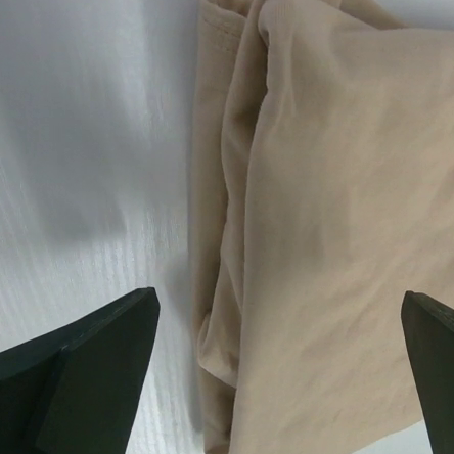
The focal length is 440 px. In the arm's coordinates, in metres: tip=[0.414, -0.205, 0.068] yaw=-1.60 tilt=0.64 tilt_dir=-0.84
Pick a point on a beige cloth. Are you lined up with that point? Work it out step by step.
Beige cloth: at (420, 155)
Where the gripper would land if lowered straight down: (245, 263)
Error right in the picture ≈ 0.078 m
Error up in the picture ≈ 0.034 m
Picture right, in the arm's axes = (cos(yaw), sin(yaw)) = (cos(-1.60), sin(-1.60)) = (-0.029, -1.000)
Picture up, in the arm's axes = (-sin(yaw), cos(yaw)) = (1.000, -0.029)
Move = error right * picture right + error up * picture up = 0.078 * (-0.029, -1.000) + 0.034 * (1.000, -0.029) = (0.032, -0.079) m
Goal = tip + move = (0.414, -0.205) + (0.032, -0.079) = (0.446, -0.284) m
Length of the move = sqrt(0.032^2 + (-0.079)^2) = 0.085 m
Lined up (within 0.02 m)? 0.085 >= 0.02, so no
